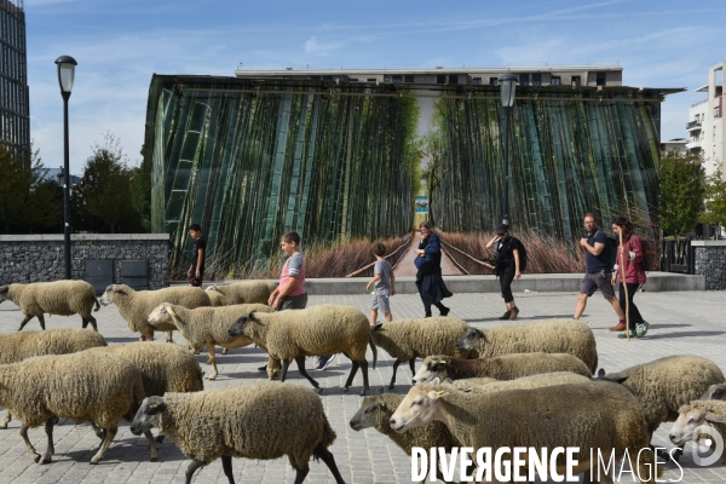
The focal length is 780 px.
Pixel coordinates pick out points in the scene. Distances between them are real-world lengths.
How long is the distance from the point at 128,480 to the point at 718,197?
193 feet

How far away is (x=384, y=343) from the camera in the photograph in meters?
9.55

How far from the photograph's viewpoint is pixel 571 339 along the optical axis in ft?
28.3

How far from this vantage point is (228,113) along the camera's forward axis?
2364cm

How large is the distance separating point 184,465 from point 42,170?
177 ft

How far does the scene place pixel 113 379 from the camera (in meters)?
6.93

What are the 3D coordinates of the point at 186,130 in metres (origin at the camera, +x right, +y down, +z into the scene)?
(-5.29, -3.36, 23.36)

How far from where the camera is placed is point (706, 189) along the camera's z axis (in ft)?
203

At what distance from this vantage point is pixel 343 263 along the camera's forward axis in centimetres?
2408

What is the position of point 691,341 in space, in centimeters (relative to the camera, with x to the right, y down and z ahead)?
(545, 166, 1290)

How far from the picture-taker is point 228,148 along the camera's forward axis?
23.6 meters

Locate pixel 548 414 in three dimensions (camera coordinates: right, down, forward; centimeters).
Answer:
(126, 117, 526)

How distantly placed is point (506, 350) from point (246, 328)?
3.20 m

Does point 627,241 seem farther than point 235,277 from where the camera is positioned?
No

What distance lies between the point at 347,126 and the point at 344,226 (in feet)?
10.4

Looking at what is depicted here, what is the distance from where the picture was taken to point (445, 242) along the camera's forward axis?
24875 millimetres

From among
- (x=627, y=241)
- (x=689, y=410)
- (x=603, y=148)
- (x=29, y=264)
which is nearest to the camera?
(x=689, y=410)

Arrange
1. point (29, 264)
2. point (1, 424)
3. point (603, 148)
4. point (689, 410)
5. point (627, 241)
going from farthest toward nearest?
point (603, 148), point (29, 264), point (627, 241), point (1, 424), point (689, 410)

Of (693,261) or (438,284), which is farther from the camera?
(693,261)

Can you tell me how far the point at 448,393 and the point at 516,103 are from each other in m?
21.1

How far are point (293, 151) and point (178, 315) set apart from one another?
45.8ft

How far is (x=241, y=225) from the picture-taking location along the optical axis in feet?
77.1

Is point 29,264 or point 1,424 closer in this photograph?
point 1,424
